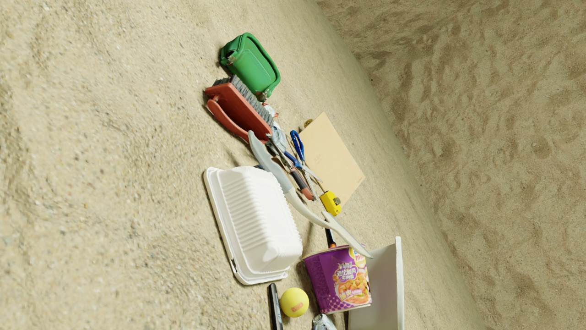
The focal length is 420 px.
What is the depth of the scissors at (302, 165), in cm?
93.6
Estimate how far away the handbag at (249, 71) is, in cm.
87.1
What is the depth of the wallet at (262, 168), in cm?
74.9
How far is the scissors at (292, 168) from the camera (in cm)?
79.1
